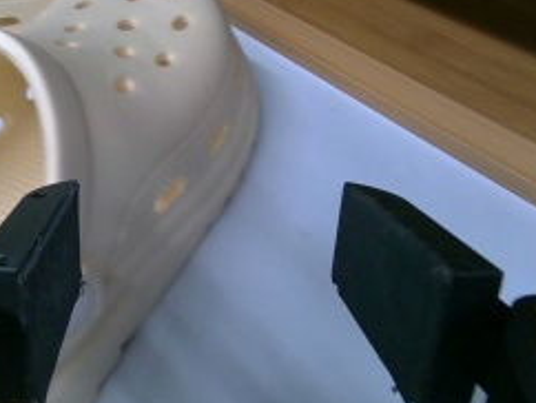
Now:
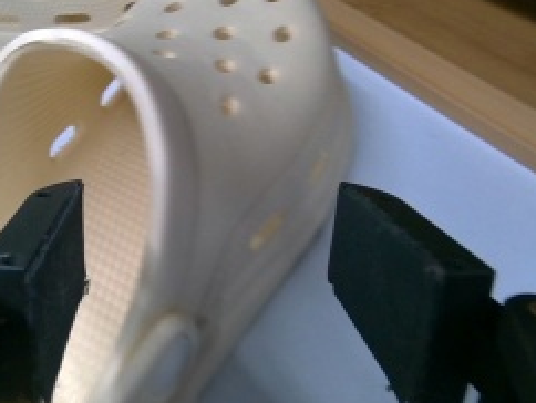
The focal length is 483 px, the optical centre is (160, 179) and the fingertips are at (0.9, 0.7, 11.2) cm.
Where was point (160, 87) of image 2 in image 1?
[55, 72]
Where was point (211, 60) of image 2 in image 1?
[112, 48]
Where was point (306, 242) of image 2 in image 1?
[216, 210]
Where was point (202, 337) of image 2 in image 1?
[111, 295]
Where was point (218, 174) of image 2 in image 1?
[113, 145]
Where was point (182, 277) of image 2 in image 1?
[83, 235]
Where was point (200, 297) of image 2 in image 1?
[106, 254]
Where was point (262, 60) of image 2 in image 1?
[160, 46]
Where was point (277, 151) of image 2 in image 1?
[174, 124]
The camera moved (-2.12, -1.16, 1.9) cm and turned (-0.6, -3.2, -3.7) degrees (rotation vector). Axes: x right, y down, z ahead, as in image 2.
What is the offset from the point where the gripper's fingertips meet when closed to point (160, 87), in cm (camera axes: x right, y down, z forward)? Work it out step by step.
Match in image 1: (55, 72)
Lens distortion: small
With the camera's turn undone = (55, 72) rotated by (0.6, 3.2, 3.7) degrees = (90, 62)
Parallax in x = 90 − 160 = -70 px
Pixels from centre = 90 − 160 = -70 px
Depth = (focal length × move right − pixels from centre × move ahead) ÷ parallax = (483 × (-2.12) − (-70) × 1.9) ÷ (-70) = (-1023.96 − (-133)) ÷ (-70) = -890.96 ÷ (-70) = 12.7 cm
Right of the camera = (x − centre x) × depth ÷ focal length = (160 − 160) × 12.7 ÷ 483 = 0.0 cm
Down from the camera = (y − centre y) × depth ÷ focal length = (87 − 179) × 12.7 ÷ 483 = -2.4 cm
From the fingertips = (right, down, depth) − fingertips = (0.0, -2.4, 12.7) − (0.9, 0.7, 11.2) = (-0.9, -3.1, 1.5) cm
Between the fingers? no
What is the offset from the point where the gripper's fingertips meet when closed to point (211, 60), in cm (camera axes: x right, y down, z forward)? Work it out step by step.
Match in image 1: (112, 48)
Lens distortion: small
With the camera's turn undone = (112, 48) rotated by (0.6, 3.2, 3.7) degrees = (148, 41)
Parallax in x = 148 − 211 = -63 px
Pixels from centre = 148 − 160 = -12 px
Depth = (focal length × move right − pixels from centre × move ahead) ÷ parallax = (483 × (-2.12) − (-12) × 1.9) ÷ (-63) = (-1023.96 − (-22.8)) ÷ (-63) = -1001.16 ÷ (-63) = 15.9 cm
Right of the camera = (x − centre x) × depth ÷ focal length = (211 − 160) × 15.9 ÷ 483 = 1.7 cm
Down from the camera = (y − centre y) × depth ÷ focal length = (60 − 179) × 15.9 ÷ 483 = -3.9 cm
From the fingertips = (right, down, depth) − fingertips = (1.7, -3.9, 15.9) − (0.9, 0.7, 11.2) = (0.8, -4.6, 4.7) cm
Between the fingers? no
